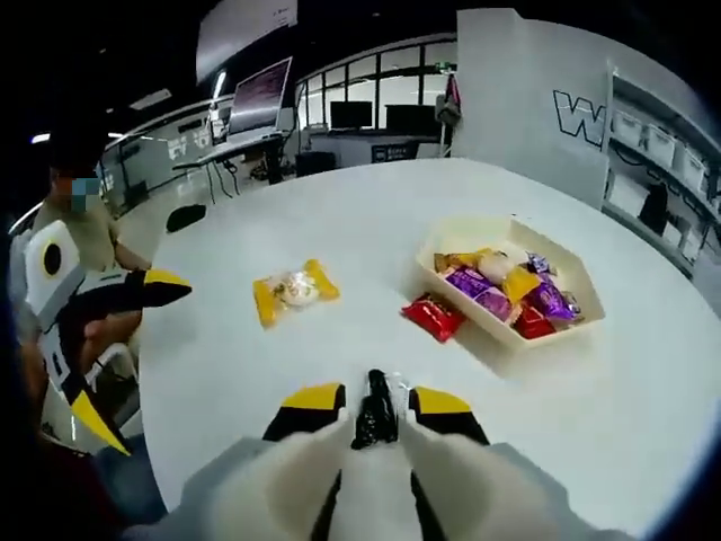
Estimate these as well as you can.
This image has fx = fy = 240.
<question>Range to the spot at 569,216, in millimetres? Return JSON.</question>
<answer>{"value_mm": 450}</answer>
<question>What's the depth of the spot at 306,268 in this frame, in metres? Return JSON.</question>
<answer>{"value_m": 0.222}</answer>
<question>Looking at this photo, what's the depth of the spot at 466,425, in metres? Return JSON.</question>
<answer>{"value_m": 0.071}</answer>
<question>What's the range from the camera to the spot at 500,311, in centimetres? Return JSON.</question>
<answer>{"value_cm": 16.5}</answer>
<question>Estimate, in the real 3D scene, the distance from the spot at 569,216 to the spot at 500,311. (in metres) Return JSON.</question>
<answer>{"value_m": 0.537}</answer>
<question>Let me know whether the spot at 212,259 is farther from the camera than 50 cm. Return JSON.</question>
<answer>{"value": false}</answer>
